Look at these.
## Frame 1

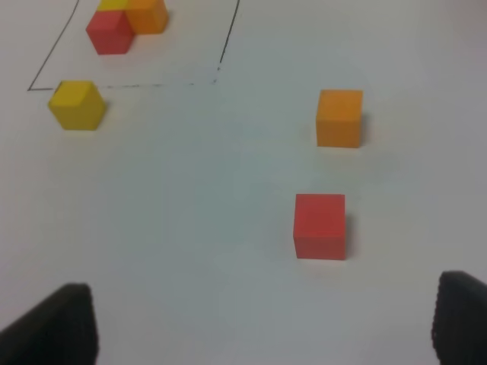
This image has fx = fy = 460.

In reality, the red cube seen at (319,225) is 4 centimetres wide.
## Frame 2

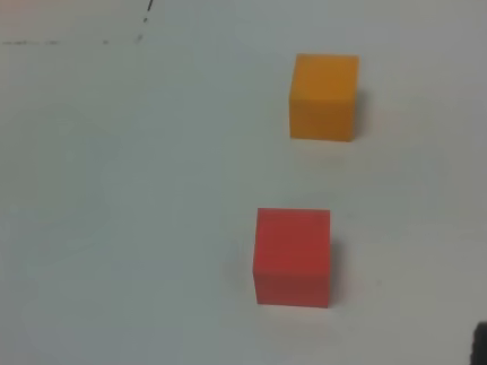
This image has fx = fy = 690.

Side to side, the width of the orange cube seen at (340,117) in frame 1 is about 4 centimetres.
